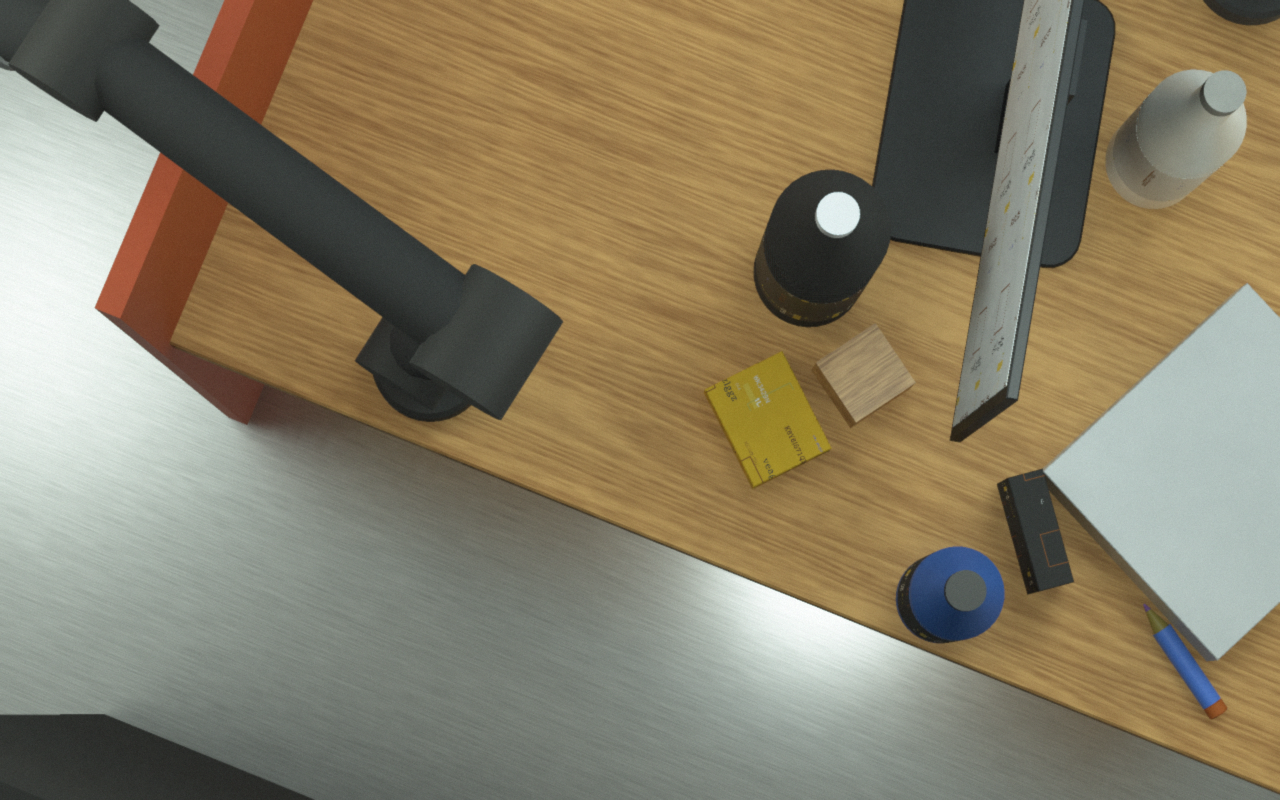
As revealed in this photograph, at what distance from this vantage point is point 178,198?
240.8 centimetres

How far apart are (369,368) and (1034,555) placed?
52.9cm

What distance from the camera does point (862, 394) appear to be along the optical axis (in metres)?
2.56

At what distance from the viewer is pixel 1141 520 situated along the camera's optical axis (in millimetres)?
2567

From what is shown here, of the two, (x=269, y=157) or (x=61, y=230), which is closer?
(x=269, y=157)

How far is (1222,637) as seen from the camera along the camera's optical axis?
8.399 ft

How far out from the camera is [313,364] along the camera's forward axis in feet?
8.58

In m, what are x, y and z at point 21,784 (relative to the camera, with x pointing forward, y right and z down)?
(2.115, -0.393, 0.244)

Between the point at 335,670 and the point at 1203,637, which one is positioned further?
the point at 335,670

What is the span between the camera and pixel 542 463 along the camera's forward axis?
102.83 inches

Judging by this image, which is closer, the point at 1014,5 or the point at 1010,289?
the point at 1010,289

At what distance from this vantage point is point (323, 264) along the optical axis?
2.12 metres

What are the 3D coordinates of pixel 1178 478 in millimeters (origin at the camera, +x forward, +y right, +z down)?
(2571, 416, 61)

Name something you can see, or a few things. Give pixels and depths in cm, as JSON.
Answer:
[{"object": "box", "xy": [1035, 531], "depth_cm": 254.3}, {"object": "marker", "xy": [1186, 665], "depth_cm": 258.9}]

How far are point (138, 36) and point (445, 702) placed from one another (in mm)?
1206

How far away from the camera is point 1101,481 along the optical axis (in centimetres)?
257.0

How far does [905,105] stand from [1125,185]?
0.605 feet

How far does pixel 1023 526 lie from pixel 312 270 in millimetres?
592
